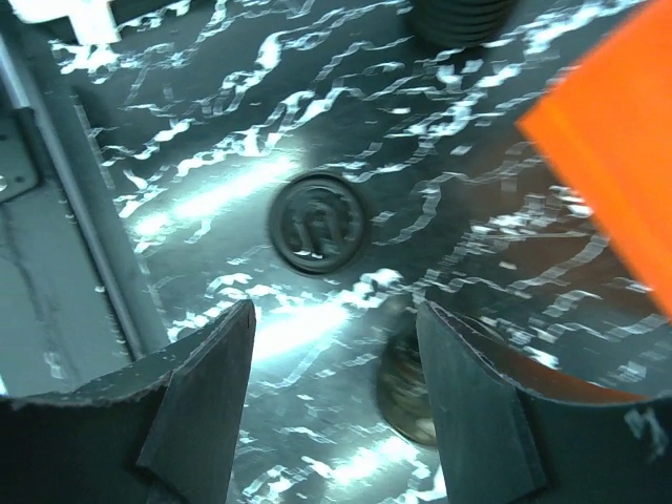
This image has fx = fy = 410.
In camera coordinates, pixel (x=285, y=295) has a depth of 35.2 cm.
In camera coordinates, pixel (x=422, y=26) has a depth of 31.3 cm.
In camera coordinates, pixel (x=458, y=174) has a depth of 34.0 cm.
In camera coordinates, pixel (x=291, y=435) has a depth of 35.4 cm.
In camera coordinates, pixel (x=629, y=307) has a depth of 33.2 cm.
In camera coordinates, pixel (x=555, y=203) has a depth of 33.4 cm.
